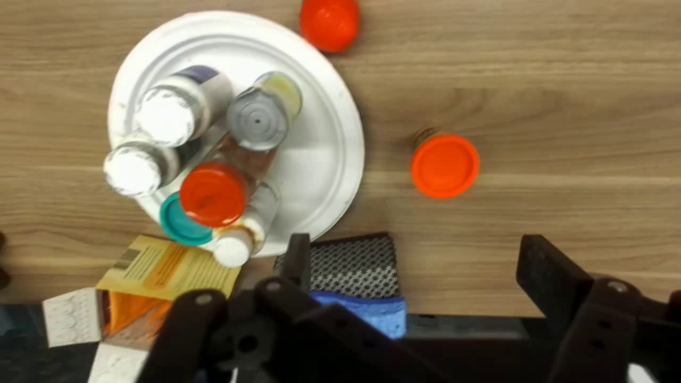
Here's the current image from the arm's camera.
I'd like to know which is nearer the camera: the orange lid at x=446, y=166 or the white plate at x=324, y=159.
the orange lid

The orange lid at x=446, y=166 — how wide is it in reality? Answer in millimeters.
54 mm

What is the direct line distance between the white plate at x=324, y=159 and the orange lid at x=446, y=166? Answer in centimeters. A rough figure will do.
11 cm

